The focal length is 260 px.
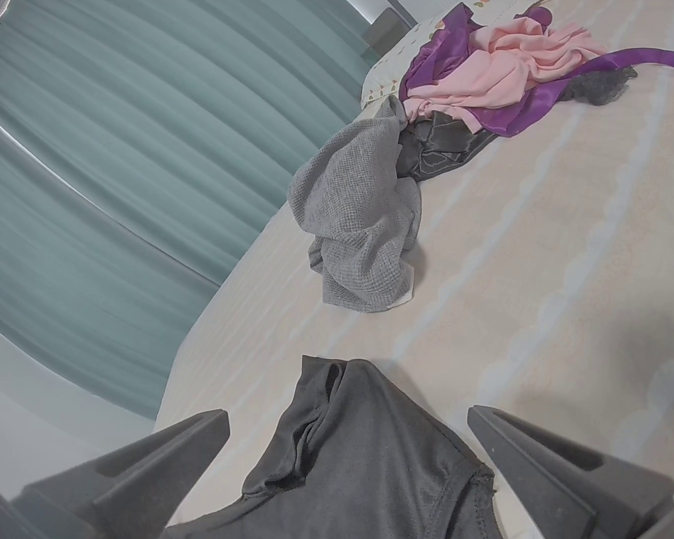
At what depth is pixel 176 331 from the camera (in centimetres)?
159.1

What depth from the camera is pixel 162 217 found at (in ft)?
4.20

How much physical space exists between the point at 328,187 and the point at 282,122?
122.4 centimetres

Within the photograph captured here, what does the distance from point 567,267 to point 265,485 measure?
0.936 feet

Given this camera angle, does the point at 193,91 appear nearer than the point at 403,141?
No

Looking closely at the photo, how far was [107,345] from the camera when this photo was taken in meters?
1.50

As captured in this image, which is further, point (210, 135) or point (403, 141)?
point (210, 135)

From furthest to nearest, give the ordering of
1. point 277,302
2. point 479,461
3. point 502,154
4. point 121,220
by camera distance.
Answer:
1. point 121,220
2. point 277,302
3. point 502,154
4. point 479,461

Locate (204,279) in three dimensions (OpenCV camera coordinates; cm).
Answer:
(-80.4, 5.7, 148.8)

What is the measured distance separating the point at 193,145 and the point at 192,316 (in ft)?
3.40

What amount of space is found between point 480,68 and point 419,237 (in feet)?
0.69

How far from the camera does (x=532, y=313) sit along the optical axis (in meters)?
0.13

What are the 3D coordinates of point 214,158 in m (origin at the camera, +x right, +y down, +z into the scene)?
(-0.635, -0.580, 1.234)

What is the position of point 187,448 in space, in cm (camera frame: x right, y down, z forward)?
(-4.6, 5.3, 6.2)

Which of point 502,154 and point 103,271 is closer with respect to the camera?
point 502,154

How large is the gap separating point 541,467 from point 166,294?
1817 mm

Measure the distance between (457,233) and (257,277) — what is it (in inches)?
22.27

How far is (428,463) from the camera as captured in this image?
4.64 inches

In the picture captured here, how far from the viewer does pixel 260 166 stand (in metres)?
1.31

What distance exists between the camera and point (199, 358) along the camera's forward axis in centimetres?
72.9

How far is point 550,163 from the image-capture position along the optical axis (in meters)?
0.18

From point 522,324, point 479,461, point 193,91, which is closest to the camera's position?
point 479,461

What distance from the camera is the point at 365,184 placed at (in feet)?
0.84
